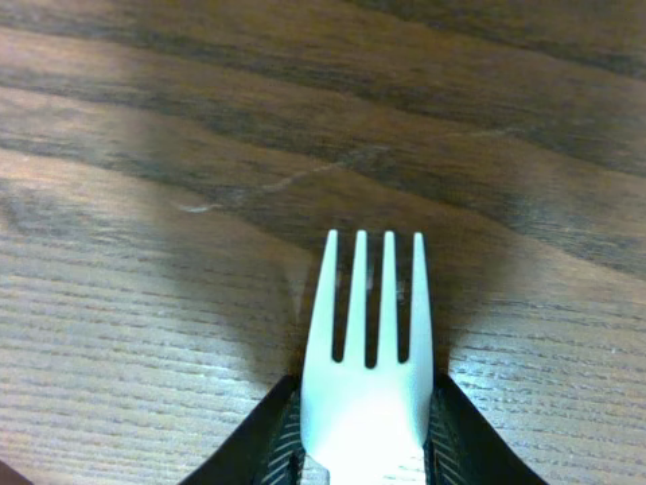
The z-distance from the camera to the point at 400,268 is 8.2 cm.
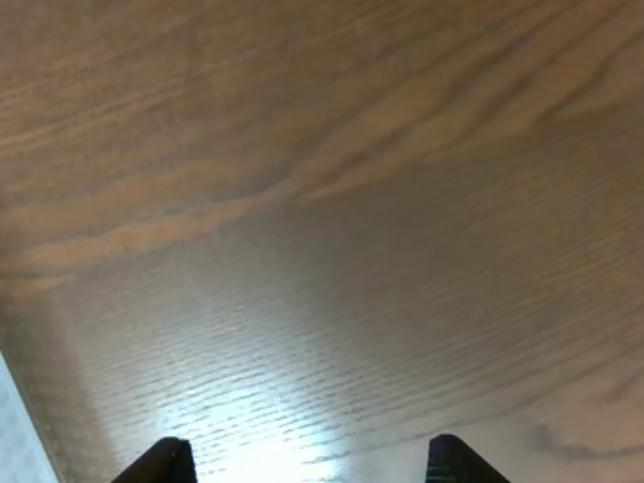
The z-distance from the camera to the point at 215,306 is 34.6 cm.
